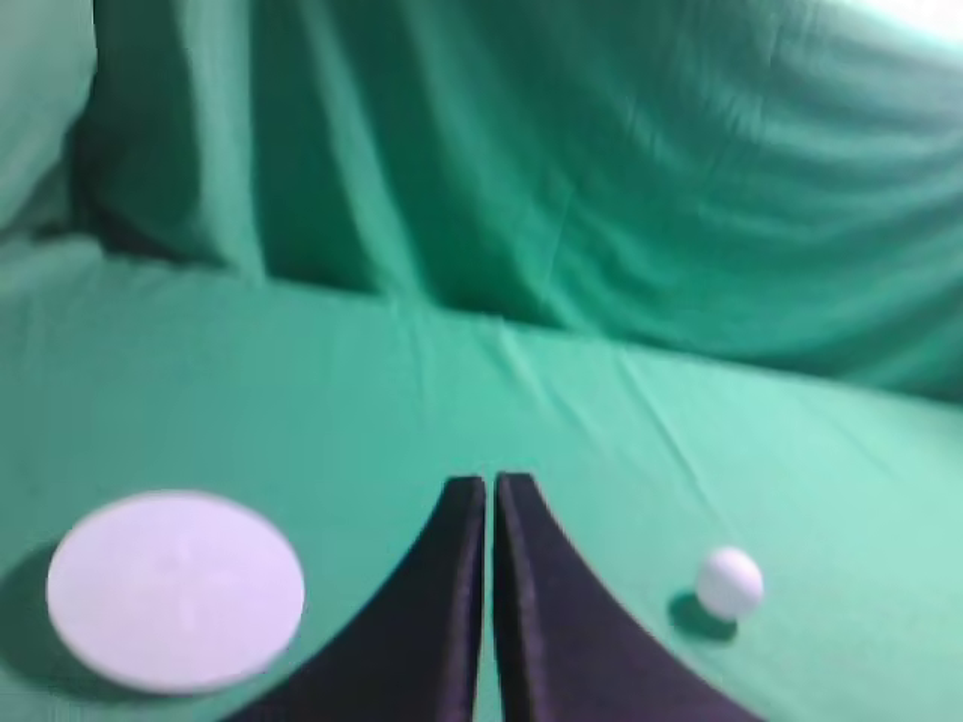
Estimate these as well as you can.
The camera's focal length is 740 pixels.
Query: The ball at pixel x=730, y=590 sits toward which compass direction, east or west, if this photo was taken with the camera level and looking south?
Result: west
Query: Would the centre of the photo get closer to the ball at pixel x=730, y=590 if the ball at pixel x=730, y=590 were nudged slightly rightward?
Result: no
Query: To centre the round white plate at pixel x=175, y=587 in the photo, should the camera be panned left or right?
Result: left
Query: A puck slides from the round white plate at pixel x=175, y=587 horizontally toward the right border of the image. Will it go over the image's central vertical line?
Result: yes
